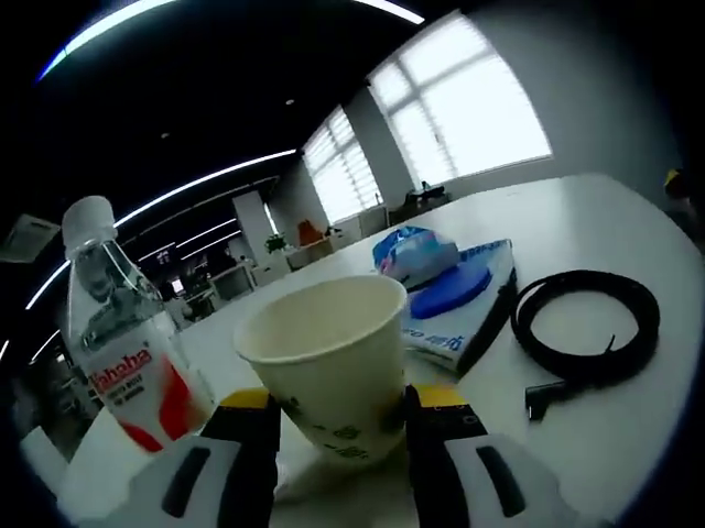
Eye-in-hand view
**From where the camera sits, does the surface at (443, 241) lie nearer than the surface at (426, 413)? (Y/N)**
N

**Camera-to-surface at (434, 184) range? Give it in centimetres. Round it.**
around 237 cm

**Find the distance between the surface at (499, 138) and the camera. Give it in centimetres. Round it.**
around 155 cm

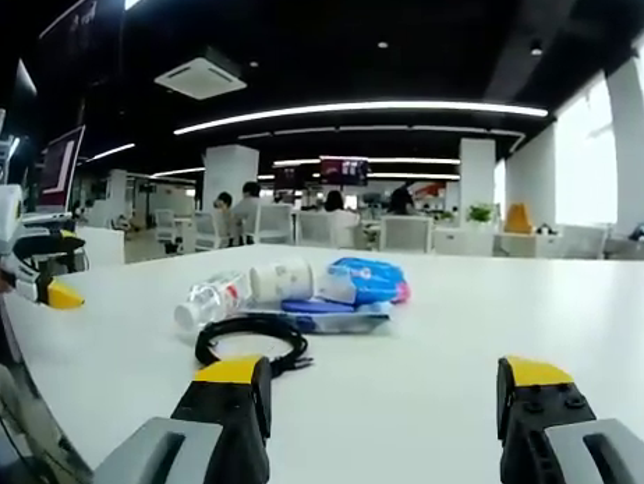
**From where the camera sits, does the surface at (209, 343) lie nearer than the surface at (535, 34)? (Y/N)**
Y

**Camera-to-surface at (166, 228) range? Give it in centimetres. Round it.**
around 468 cm

**Find the distance between the surface at (476, 194) and the camera. Give it in centimetres. Round it.**
around 510 cm

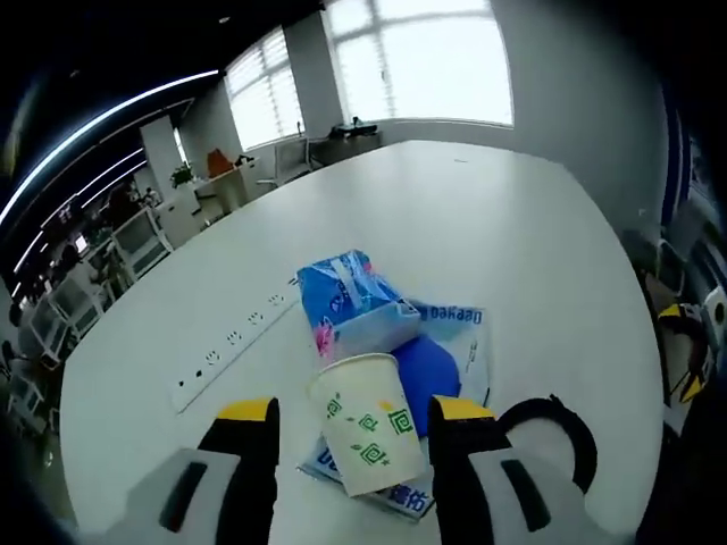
**From where the camera sits, does the surface at (370, 418) lie nearer than the surface at (312, 162)? (Y/N)**
Y

**Camera-to-surface at (481, 134) range? Give it in centimetres. Round it.**
around 164 cm

**Find the distance between the surface at (260, 132) and the camera. Give it in centimetres. Round it.**
around 359 cm

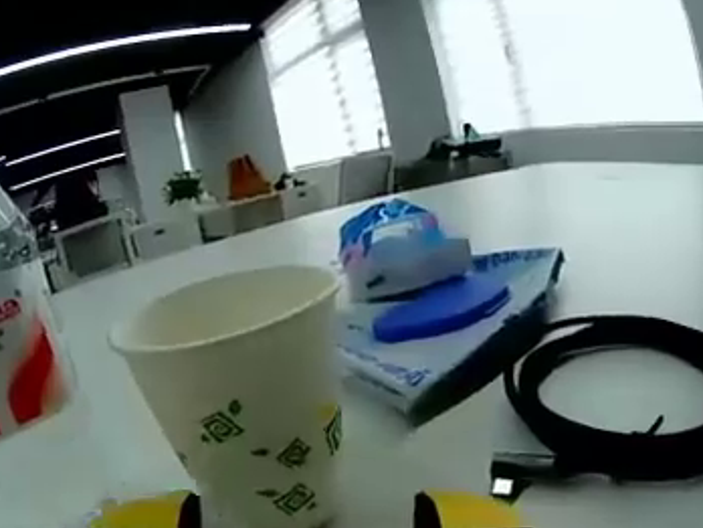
**From where the camera sits, does the surface at (532, 462) lie nearer than the surface at (443, 154)? (Y/N)**
Y

**Camera-to-surface at (681, 205) range? Give it in centimetres. Round it.**
around 53 cm

**Find the distance between the surface at (429, 468) and the camera. Give it in centimetres. Round it.**
around 16 cm

